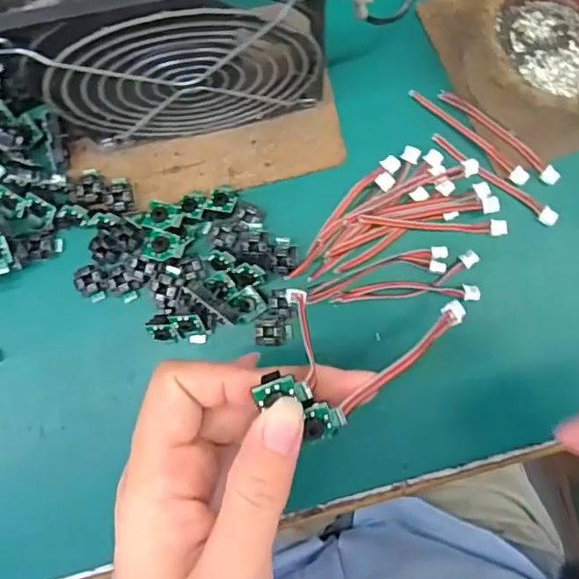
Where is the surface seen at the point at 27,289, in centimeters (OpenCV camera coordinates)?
(-13.2, -0.2, 29.9)

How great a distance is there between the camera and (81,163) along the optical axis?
30.0 centimetres

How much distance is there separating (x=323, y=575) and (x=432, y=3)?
35.6 cm

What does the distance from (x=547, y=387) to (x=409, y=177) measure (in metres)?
0.13

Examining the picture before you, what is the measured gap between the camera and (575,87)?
0.28 meters

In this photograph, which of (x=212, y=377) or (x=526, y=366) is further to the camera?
(x=526, y=366)

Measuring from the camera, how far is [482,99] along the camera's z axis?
0.947 feet

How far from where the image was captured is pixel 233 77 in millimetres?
277

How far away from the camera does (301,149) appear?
0.973ft

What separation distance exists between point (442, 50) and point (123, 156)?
18.1 cm

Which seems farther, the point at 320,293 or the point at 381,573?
the point at 381,573

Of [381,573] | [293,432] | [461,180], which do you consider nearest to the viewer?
[293,432]

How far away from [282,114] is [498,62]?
0.11 meters

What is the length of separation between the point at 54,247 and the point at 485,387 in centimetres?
23.4

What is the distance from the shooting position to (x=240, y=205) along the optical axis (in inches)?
11.48

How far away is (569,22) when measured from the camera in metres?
0.29

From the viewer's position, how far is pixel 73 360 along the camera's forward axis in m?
0.30

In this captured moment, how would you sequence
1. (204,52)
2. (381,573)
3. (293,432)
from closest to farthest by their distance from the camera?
(293,432)
(204,52)
(381,573)

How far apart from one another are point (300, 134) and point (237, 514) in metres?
0.19

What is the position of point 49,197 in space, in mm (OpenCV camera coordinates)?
(-118, -47, 285)

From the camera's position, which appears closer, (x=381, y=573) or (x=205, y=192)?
(x=205, y=192)

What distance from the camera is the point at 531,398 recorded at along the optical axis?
28.8 centimetres

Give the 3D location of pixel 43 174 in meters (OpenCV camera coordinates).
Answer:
(-0.124, -0.060, 0.292)
